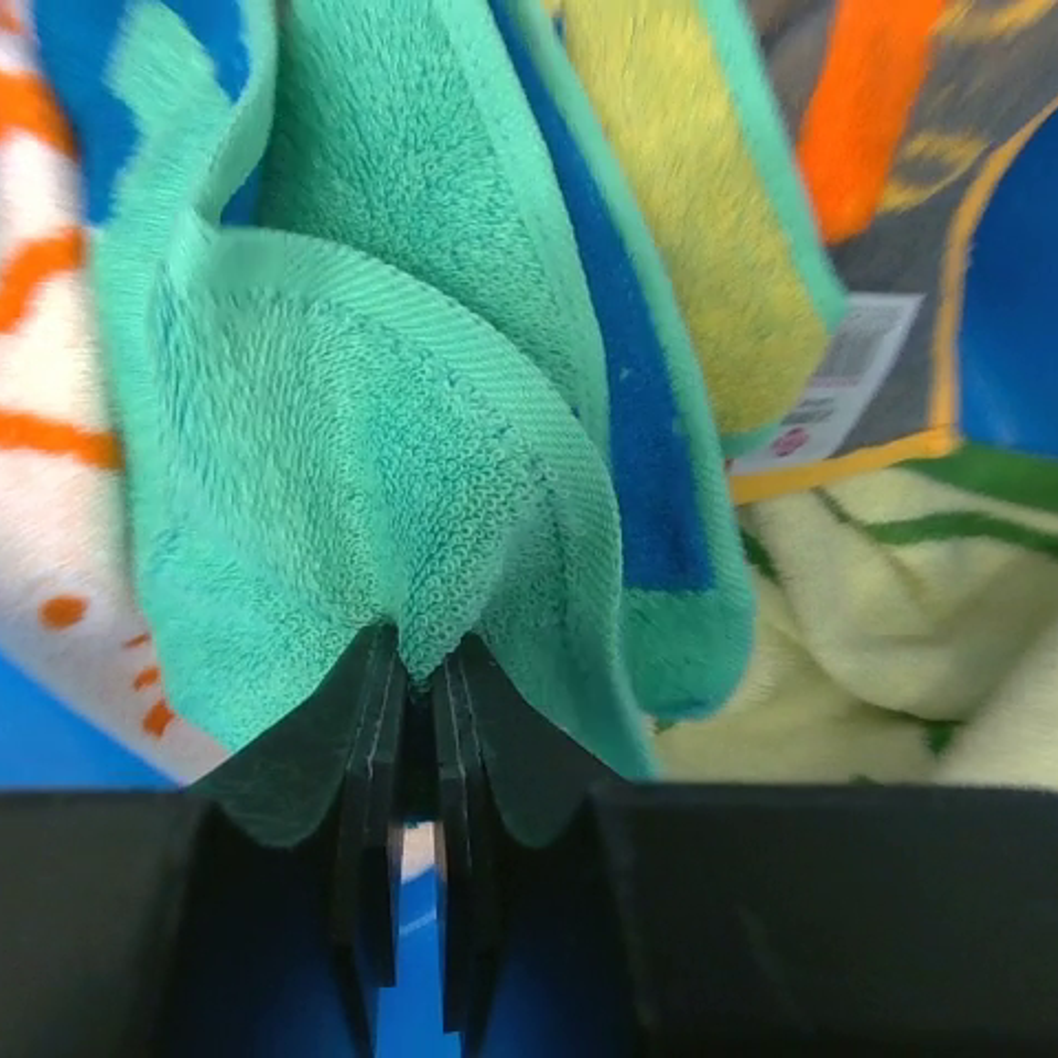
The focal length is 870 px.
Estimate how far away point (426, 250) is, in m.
0.142
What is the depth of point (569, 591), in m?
0.145
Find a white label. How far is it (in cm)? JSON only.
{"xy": [862, 351], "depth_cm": 20.5}
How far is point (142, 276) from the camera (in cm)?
15.0
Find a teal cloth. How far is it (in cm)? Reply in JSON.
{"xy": [360, 380], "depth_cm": 13.9}
